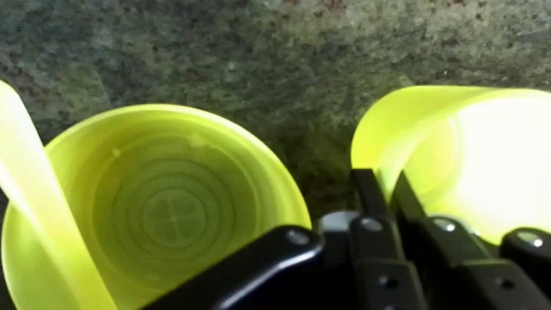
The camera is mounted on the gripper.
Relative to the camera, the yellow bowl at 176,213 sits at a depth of 24.6 centimetres.
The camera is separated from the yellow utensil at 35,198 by 18.8 centimetres.
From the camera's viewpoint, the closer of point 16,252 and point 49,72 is point 16,252.
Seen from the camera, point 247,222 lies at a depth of 25.0 centimetres.
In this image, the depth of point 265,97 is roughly 24.1 centimetres.
